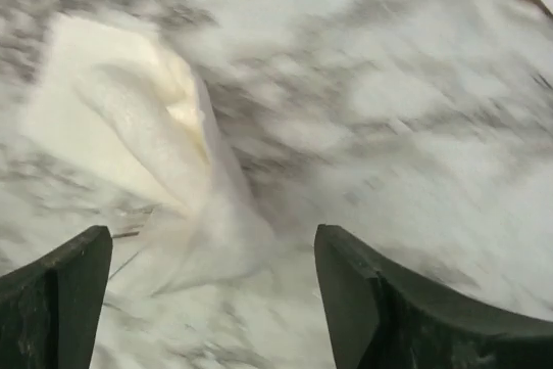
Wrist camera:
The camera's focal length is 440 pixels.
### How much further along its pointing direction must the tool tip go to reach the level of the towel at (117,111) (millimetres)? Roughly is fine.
209

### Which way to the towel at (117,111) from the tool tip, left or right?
left

